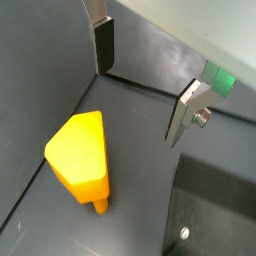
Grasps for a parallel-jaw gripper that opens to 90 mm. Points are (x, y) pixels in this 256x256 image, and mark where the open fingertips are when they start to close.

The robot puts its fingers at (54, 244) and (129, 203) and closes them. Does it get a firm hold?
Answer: No

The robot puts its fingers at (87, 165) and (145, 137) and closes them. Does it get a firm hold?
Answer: No

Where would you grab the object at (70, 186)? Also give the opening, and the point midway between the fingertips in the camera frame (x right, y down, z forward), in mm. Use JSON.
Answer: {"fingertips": [[46, 187], [117, 142]], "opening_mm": 87, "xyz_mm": [-47, 30, 183]}

